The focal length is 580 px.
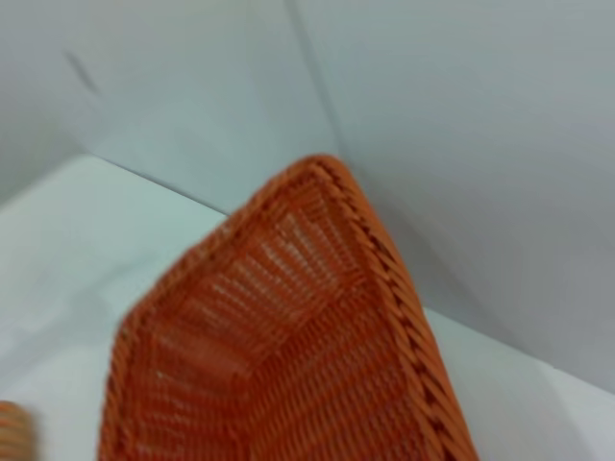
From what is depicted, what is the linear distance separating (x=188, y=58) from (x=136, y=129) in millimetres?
223

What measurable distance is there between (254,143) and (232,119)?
0.080 feet

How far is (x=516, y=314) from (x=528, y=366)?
0.139ft

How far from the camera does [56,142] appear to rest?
88.7 cm

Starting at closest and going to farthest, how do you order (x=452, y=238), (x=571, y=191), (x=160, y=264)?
(x=571, y=191) → (x=452, y=238) → (x=160, y=264)

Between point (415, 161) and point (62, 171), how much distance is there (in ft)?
2.212

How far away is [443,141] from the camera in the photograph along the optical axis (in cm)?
28.9

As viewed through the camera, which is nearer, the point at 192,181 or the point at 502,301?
the point at 502,301

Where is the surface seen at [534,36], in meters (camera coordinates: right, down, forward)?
(0.080, -0.071, 0.212)

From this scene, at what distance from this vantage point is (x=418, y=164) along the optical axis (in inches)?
12.51

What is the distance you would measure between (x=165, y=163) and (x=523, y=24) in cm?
48.9

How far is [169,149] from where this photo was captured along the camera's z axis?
59.5 cm

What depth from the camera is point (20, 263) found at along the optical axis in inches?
27.02

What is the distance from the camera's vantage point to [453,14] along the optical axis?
9.02 inches

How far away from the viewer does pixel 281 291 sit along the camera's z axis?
43.0 cm

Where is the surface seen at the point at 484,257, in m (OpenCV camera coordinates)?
(0.100, 0.015, 0.341)

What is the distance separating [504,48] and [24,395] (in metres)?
0.482

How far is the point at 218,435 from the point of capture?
39.6 cm

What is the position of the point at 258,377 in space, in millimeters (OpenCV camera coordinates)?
(-42, 108, 432)

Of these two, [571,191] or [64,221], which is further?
[64,221]

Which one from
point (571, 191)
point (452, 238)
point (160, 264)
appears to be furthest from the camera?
point (160, 264)

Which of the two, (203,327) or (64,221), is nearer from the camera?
(203,327)

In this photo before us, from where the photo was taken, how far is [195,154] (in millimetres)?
554
